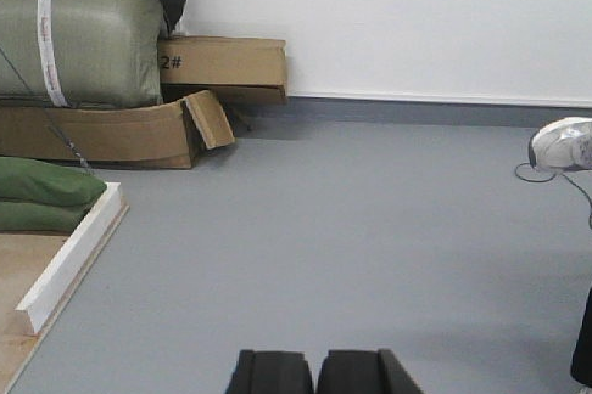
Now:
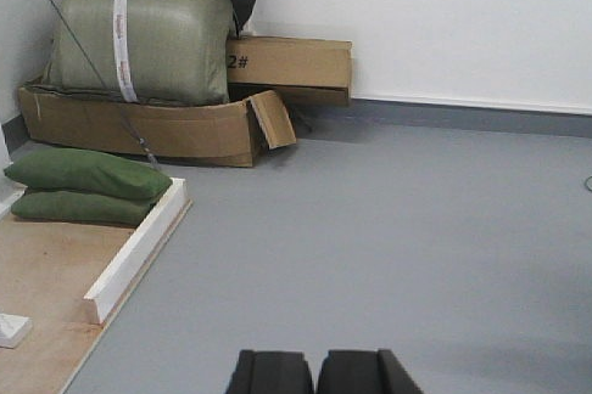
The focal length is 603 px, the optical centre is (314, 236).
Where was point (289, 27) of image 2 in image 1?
[221, 26]
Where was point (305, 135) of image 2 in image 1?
[243, 134]
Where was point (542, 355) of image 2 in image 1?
[478, 338]
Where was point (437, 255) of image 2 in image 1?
[377, 247]
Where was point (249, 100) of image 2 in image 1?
[183, 100]
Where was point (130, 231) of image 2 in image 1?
[64, 239]
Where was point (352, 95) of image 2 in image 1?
[289, 93]
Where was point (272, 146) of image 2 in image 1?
[210, 146]
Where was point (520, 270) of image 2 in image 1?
[456, 257]
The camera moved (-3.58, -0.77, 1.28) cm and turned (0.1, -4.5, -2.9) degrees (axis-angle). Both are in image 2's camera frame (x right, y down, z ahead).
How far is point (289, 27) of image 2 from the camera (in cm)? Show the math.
Same point in image 1: (221, 26)
Lens distortion: small
Without the rotation = (221, 26) rotated by (-0.1, 4.5, 2.9) degrees = (280, 26)
Disparity in x = 280 - 289 = -9 px, too small to triangulate
Estimated depth ≈ 255.2 cm
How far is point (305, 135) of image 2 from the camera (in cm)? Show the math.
Same point in image 1: (243, 134)
Lens distortion: small
Without the rotation = (243, 134) rotated by (-0.1, 4.5, 2.9) degrees = (296, 133)
Disparity in x = 296 - 305 = -9 px, too small to triangulate
Estimated depth ≈ 256.7 cm
